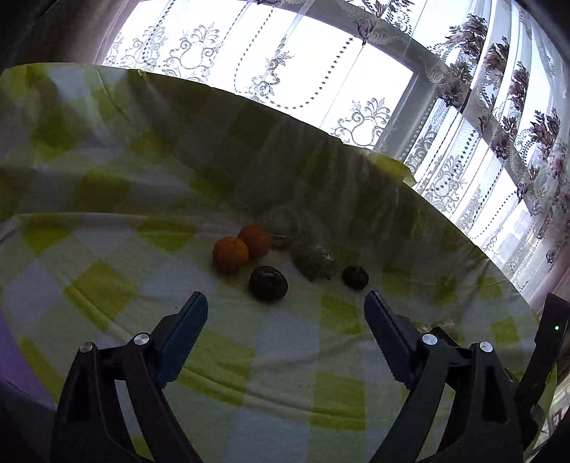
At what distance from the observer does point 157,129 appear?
0.260m

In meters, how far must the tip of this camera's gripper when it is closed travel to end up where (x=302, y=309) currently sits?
0.111

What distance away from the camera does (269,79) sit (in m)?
0.302

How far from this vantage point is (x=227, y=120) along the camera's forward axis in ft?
0.911

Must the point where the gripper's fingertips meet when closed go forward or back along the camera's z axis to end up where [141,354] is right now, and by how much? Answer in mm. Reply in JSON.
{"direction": "back", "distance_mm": 72}

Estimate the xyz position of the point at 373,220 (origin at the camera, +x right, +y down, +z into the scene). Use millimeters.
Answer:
(145, -26, 344)

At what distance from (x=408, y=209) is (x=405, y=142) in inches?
6.49

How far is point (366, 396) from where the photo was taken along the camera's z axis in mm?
160

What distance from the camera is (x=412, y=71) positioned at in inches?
13.86

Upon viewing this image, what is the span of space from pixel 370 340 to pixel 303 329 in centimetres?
9.2

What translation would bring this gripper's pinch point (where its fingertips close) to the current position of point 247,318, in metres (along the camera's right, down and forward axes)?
(-0.036, 0.040, 0.059)

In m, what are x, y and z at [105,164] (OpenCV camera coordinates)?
(-0.219, -0.088, 0.188)

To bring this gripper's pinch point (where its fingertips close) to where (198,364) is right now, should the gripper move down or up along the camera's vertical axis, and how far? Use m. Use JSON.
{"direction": "down", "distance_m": 0.060}

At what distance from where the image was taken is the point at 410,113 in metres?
0.370

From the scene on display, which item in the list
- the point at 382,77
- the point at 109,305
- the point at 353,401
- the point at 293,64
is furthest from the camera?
the point at 382,77

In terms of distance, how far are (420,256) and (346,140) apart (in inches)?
10.98

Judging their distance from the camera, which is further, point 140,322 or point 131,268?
point 131,268

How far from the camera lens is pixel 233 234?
0.933 ft

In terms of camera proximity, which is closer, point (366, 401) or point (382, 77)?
point (366, 401)

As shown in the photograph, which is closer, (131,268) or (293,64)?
(131,268)

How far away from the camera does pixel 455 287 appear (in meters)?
0.322

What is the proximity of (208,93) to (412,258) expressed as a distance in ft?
1.424

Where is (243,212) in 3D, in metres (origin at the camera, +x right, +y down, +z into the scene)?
(-0.063, -0.035, 0.318)

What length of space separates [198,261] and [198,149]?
0.174 meters

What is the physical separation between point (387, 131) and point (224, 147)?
0.356 meters

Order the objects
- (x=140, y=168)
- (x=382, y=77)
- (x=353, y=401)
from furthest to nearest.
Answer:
(x=382, y=77)
(x=140, y=168)
(x=353, y=401)

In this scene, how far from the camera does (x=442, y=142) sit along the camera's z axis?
34.5cm
